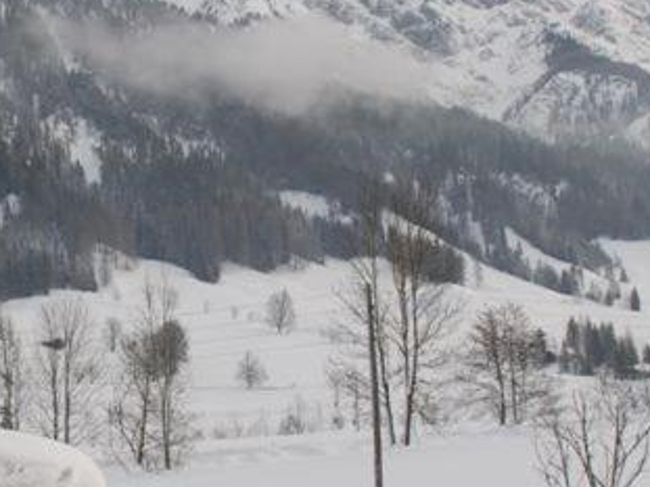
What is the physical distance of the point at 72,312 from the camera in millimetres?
65016

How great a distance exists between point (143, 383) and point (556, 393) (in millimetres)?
17136

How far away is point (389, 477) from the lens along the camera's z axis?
86.8 feet

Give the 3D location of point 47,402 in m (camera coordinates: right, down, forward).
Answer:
(-12.33, 7.08, 47.93)

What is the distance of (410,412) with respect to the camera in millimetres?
32135

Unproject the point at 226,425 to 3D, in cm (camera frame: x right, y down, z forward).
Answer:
(-483, 885, 5369)

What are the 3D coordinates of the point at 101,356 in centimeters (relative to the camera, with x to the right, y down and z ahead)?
(-1275, 645, 6197)

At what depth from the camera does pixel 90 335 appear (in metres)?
74.9

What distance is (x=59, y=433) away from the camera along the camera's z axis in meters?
43.9

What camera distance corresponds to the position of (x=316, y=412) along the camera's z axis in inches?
2233

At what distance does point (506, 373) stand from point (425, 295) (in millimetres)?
12977

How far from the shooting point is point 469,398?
4400 cm

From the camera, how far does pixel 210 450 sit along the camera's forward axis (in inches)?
1598

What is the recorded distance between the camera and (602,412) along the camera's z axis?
32.4 metres
